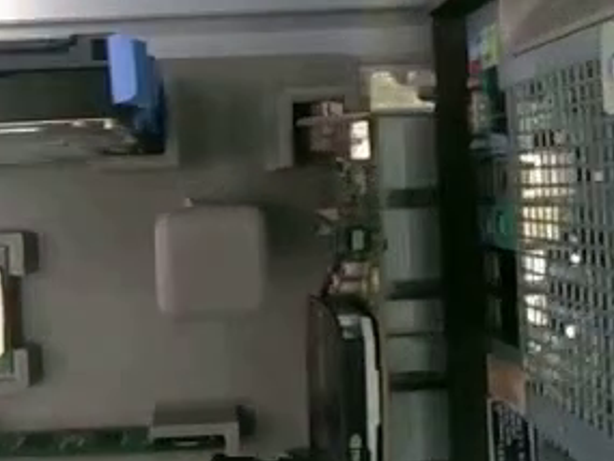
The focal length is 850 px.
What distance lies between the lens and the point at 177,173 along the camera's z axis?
0.35 m

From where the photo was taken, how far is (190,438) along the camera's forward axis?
13.56 inches

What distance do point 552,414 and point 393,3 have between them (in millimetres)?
182

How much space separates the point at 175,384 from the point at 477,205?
0.15 metres

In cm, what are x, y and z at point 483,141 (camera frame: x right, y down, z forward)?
(7.0, -3.6, 34.6)

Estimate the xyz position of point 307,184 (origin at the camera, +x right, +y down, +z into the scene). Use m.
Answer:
(-0.001, -0.020, 0.360)

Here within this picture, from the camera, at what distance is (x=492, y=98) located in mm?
334

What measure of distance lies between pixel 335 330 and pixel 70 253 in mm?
123

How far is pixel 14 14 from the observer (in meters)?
0.35

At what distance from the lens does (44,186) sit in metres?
0.35

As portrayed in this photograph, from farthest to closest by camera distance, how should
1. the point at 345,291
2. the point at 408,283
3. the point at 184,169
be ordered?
the point at 408,283 → the point at 184,169 → the point at 345,291

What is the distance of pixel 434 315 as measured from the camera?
379 mm

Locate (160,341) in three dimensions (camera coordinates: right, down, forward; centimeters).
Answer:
(-6.2, 4.7, 35.7)

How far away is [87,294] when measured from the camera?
1.155 ft

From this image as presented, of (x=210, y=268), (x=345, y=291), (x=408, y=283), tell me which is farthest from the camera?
(x=408, y=283)

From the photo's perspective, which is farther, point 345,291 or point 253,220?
point 345,291

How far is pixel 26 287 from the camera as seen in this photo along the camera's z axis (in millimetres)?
349

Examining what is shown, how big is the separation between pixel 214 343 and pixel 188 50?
12.6cm

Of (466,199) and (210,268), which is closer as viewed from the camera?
(210,268)

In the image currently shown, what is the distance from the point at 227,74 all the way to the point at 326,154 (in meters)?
0.07

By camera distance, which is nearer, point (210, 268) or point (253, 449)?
point (210, 268)

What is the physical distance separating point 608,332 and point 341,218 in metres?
0.10

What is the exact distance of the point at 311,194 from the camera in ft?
1.18
